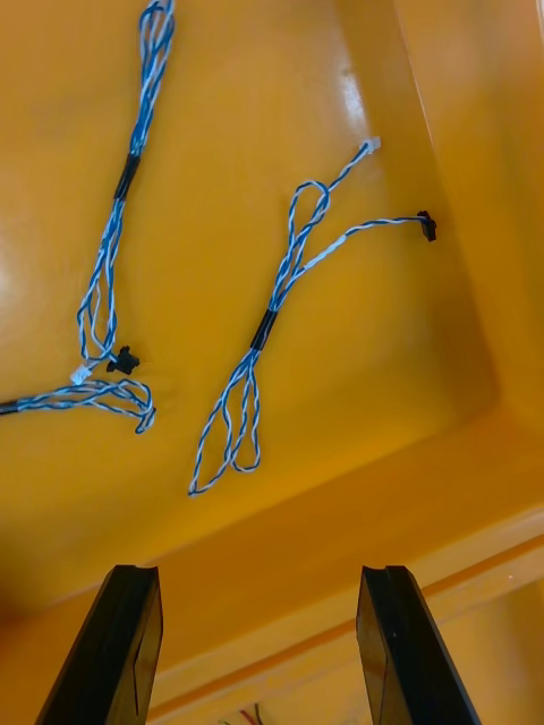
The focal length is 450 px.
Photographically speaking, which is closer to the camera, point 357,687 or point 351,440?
point 351,440

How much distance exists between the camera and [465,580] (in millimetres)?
181

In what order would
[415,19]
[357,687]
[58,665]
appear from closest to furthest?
[415,19]
[58,665]
[357,687]

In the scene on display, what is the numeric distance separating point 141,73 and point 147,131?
2.2 centimetres

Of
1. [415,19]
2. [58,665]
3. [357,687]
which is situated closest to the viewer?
[415,19]

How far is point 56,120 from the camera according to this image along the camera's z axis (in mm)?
175

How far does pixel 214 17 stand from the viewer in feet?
0.565

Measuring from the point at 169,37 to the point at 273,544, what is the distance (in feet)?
0.724

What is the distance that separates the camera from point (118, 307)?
197 millimetres

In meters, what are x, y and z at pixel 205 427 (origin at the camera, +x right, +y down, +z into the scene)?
(-0.027, 0.032, 0.216)

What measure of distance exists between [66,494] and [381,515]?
151 millimetres

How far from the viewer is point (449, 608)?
183 millimetres

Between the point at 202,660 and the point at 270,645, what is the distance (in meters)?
0.028

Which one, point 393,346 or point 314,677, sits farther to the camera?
point 393,346

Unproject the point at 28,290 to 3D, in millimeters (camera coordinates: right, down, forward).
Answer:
(-100, -31, 191)

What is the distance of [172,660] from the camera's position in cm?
18.0

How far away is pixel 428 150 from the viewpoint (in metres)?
0.195

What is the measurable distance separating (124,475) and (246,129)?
16.8 centimetres

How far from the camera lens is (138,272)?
7.65 inches

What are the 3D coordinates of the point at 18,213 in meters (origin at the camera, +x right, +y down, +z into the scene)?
(-0.100, -0.061, 0.182)

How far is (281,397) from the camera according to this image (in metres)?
0.218

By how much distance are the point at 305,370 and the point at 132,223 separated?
0.102m
